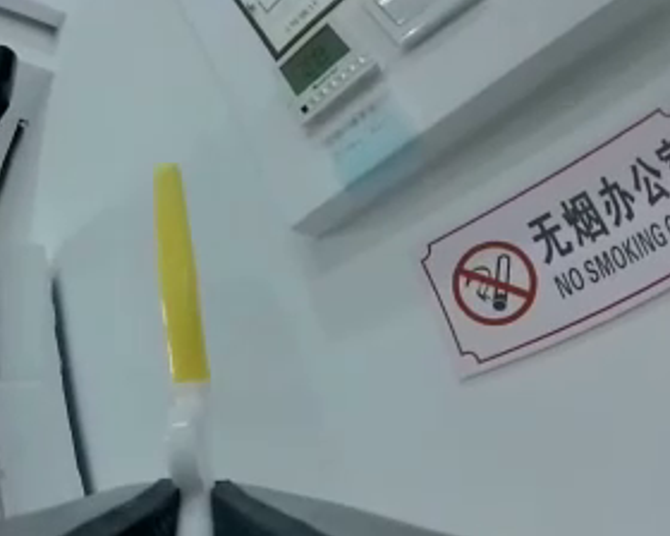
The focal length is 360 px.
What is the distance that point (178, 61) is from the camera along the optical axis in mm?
541

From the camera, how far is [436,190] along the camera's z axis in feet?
1.101

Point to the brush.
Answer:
(180, 278)

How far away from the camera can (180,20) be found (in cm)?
55.1

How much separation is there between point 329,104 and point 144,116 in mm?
425

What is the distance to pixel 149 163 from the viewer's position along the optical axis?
1.778 feet

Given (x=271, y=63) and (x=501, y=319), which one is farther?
(x=271, y=63)

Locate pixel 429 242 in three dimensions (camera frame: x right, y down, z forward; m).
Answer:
(0.083, -0.022, 0.333)

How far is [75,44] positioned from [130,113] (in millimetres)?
586

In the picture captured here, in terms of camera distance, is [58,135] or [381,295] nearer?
[381,295]

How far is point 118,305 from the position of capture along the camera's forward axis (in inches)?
20.99

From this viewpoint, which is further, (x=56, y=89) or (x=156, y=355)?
(x=56, y=89)

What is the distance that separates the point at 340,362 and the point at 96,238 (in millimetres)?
547

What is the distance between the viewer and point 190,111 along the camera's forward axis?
1.666ft

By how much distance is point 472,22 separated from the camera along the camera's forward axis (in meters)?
0.280

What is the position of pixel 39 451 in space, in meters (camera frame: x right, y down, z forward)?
(-0.510, 0.338, 0.449)

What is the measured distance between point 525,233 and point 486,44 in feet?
0.482

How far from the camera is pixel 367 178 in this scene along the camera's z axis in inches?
12.73
